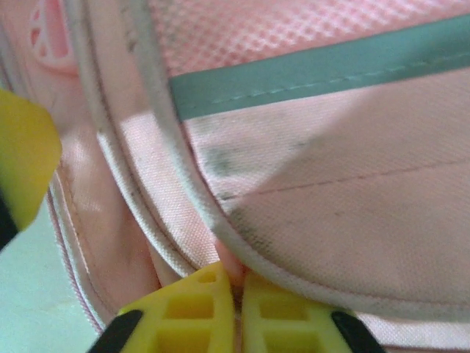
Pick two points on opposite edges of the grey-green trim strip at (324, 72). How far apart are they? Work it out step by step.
Real size ≈ 1.1 cm
Opposite edges: (319, 47), (329, 93)
Apparent size = √((329 - 319)² + (93 - 47)²) = 47 px
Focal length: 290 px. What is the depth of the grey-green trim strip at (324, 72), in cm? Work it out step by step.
Depth = focal length · real size / apparent size = 290 · 1.1 / 47 = 6.8 cm
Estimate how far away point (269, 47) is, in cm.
6.7
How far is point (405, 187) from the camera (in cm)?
7.2
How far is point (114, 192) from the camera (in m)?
0.099
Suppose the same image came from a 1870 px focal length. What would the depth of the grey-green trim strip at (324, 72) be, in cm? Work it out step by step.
Depth = focal length · real size / apparent size = 1870 · 1.1 / 47 = 43.8 cm
